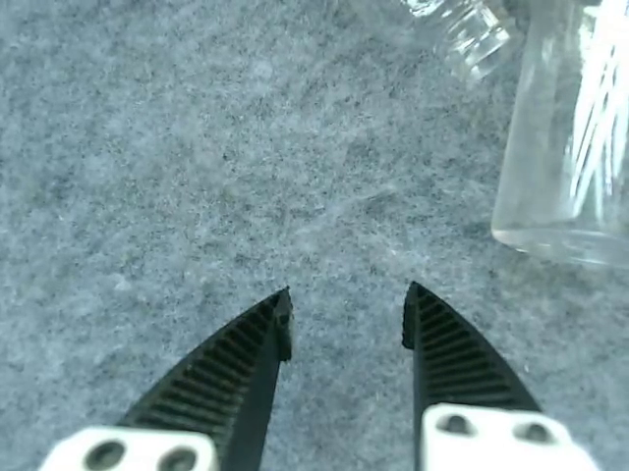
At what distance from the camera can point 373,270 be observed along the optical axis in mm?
136

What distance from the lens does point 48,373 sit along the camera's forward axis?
0.150 m

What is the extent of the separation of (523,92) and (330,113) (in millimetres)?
58

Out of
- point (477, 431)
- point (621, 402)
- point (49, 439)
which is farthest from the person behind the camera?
point (49, 439)

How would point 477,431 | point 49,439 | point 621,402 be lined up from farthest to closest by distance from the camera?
point 49,439 > point 621,402 > point 477,431

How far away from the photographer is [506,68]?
135 mm

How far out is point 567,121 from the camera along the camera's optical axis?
0.130 m

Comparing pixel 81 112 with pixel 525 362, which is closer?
pixel 525 362

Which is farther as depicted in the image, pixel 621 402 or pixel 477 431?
pixel 621 402

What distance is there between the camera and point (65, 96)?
15.9 centimetres

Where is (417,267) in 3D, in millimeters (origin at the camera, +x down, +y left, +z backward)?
(10, -31, -134)

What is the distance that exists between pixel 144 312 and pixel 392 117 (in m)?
0.102

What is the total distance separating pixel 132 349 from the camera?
0.479 feet

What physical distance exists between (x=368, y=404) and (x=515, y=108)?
9.9cm

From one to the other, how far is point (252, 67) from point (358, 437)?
0.122 meters

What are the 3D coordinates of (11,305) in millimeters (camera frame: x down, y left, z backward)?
(24, 106, -155)

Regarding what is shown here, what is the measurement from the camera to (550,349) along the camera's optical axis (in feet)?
0.413

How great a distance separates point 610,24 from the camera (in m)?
0.130

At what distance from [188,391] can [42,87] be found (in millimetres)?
134

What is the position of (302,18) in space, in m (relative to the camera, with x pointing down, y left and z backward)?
(-0.072, 0.004, -0.147)

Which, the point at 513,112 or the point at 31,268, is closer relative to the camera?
the point at 513,112

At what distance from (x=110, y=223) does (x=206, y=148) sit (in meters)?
0.042

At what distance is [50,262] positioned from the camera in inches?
6.06
